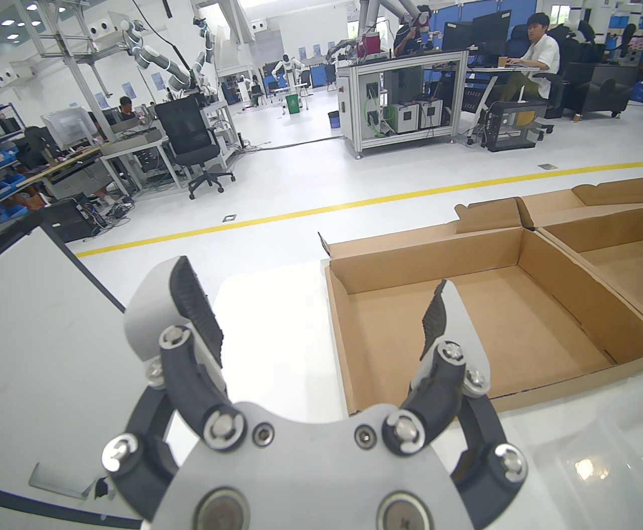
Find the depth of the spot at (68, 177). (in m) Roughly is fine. 2.73 meters
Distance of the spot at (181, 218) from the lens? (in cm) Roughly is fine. 253 centimeters
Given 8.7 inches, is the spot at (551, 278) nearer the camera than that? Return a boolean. False
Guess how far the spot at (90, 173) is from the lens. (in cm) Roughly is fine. 299 centimeters
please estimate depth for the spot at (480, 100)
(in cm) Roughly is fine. 252 centimeters
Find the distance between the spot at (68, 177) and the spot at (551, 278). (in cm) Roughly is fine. 427 centimeters
